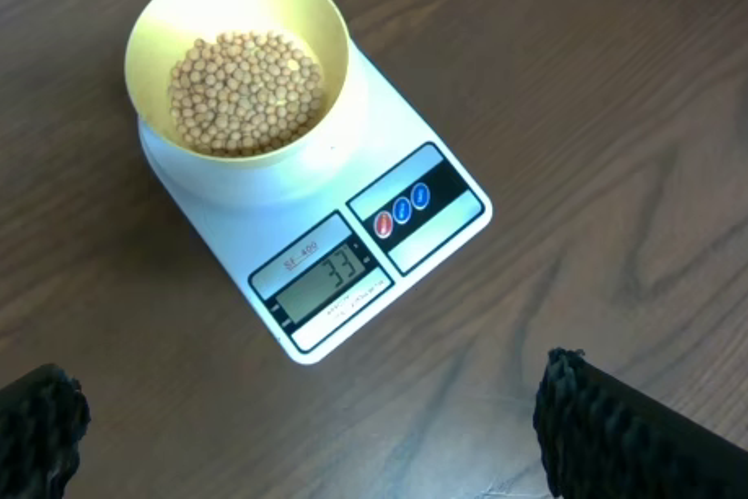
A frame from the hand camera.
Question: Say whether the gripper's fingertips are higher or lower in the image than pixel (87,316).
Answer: lower

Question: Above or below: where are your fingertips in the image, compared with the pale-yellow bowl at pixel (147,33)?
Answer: below

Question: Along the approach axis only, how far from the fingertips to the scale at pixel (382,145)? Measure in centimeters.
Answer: 24.0

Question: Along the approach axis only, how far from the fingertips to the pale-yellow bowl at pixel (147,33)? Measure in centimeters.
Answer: 22.9

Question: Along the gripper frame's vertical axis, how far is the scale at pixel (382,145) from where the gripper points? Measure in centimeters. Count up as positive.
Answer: -3.9

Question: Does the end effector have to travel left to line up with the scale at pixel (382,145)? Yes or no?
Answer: no

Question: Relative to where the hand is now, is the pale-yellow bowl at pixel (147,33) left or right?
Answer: left

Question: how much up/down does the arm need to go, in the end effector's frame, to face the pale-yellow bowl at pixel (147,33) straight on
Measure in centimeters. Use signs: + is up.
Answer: 3.0

